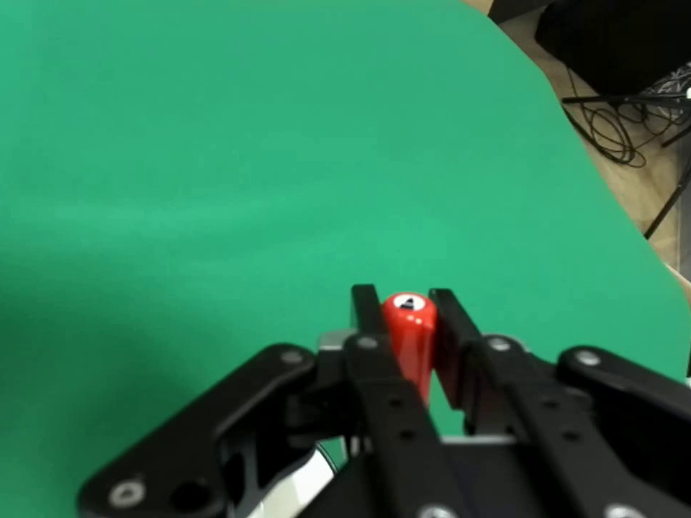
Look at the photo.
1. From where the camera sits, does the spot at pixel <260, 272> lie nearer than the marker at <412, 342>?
No
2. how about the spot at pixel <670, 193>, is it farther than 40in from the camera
Yes
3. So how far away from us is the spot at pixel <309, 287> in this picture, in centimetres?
Around 36.8cm
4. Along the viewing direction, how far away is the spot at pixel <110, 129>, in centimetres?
Around 33.5cm
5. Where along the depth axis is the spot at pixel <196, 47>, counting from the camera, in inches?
Around 15.5in
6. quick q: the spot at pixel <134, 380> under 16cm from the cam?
No
